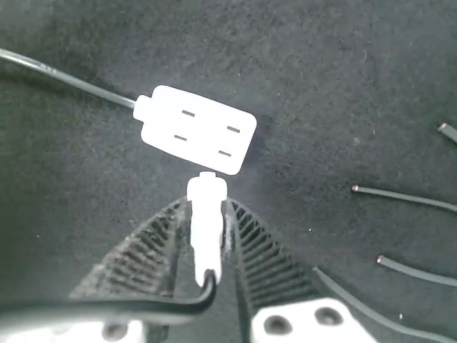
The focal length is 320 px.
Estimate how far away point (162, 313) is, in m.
0.079
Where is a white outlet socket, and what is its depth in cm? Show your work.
Pixel: (198, 129)
Edge pixels: (135, 107), (248, 147)
Apparent span = sqrt((248 - 135)^2 + (147 - 107)^2) = 120 px
Actual span: about 5.7 cm
Depth = focal length * actual span / apparent span = 320 * 5.7 / 120 = 15.2 cm
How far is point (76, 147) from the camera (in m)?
0.166
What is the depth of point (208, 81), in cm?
15.8
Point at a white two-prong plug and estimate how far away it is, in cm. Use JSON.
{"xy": [207, 217], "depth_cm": 12.5}
